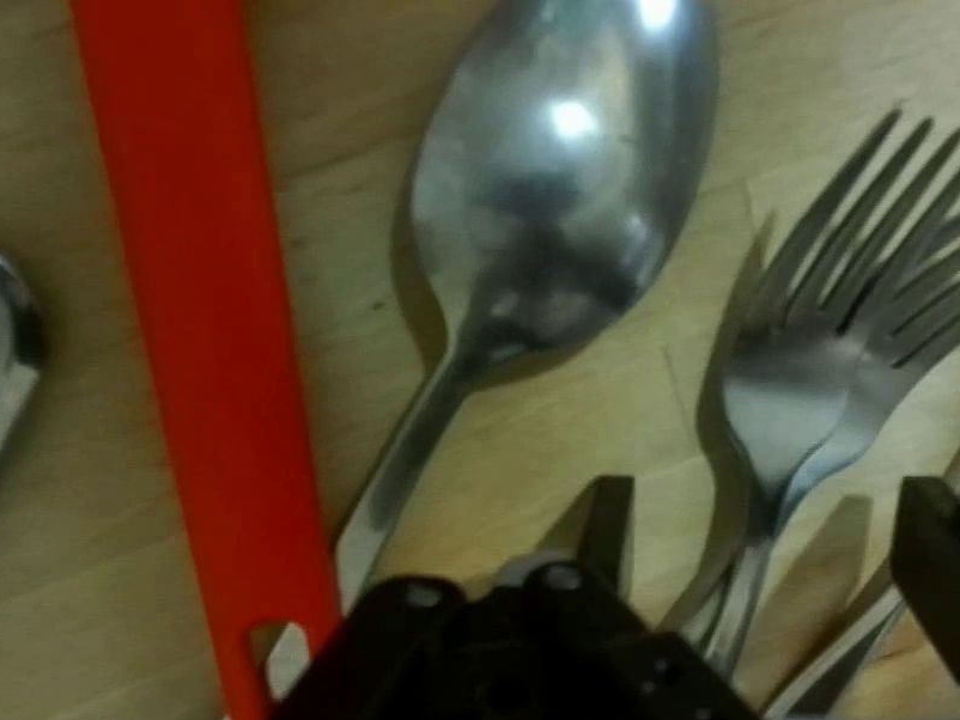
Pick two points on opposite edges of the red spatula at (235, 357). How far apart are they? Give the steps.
Physical span ≈ 2.0 cm
Edges: (152, 374), (295, 345)
Apparent span = sqrt((295 - 152)^2 + (374 - 345)^2) = 146 px
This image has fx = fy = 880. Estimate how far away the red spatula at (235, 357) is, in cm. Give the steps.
Distance from the camera = focal length * physical span / apparent span = 880 * 2.0 / 146 = 12.1 cm
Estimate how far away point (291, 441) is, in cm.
13.2
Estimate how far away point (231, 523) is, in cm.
13.4
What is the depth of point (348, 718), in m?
0.094
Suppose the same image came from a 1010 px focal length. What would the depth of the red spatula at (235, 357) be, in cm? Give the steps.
Distance from the camera = focal length * physical span / apparent span = 1010 * 2.0 / 146 = 13.8 cm
